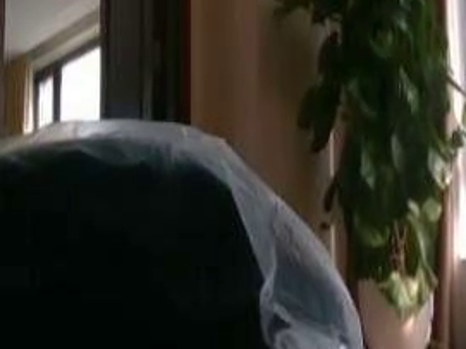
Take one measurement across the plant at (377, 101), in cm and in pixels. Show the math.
Physical span ≈ 64.4 cm
Edge pixels: (300, 125), (449, 79)
Span in pixels = √((449 - 300)² + (125 - 79)²) = 156 px
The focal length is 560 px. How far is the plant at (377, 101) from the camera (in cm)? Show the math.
Distance = focal length · physical span / span in pixels = 560 · 64.4 / 156 = 231.2 cm
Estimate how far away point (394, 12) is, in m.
2.238
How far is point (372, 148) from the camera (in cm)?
224.1
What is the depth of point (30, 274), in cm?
20.7
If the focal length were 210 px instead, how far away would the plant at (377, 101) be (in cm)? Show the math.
Distance = focal length · physical span / span in pixels = 210 · 64.4 / 156 = 86.7 cm
